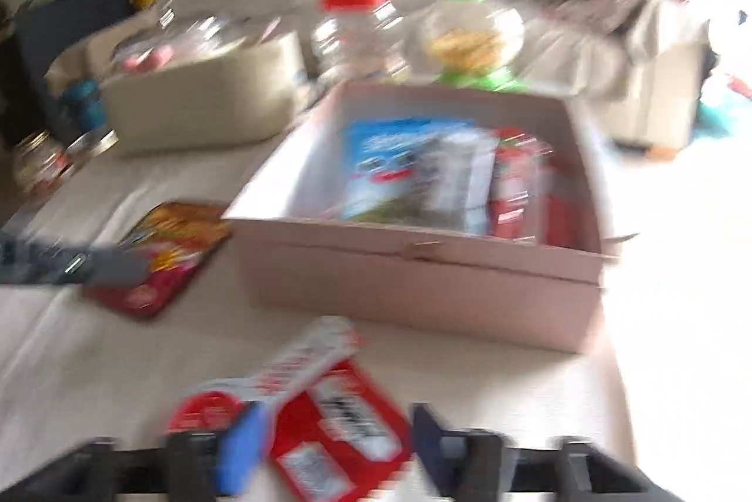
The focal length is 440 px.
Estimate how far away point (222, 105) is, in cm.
40.2
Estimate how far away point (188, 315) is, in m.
0.277
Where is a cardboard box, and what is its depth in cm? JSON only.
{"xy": [418, 278], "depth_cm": 21.6}
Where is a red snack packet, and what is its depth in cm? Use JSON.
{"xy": [340, 439], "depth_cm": 19.0}
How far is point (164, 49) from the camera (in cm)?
38.0
